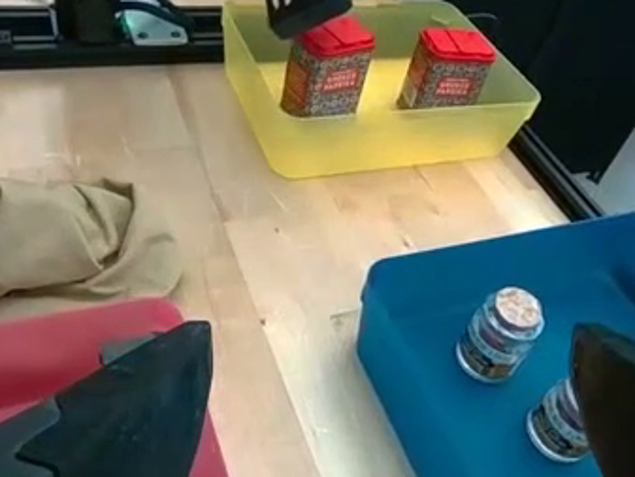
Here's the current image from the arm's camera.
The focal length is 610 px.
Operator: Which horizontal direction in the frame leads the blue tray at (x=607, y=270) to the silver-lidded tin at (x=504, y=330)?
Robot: Left.
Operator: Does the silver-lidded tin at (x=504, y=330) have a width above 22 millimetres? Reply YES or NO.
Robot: YES.
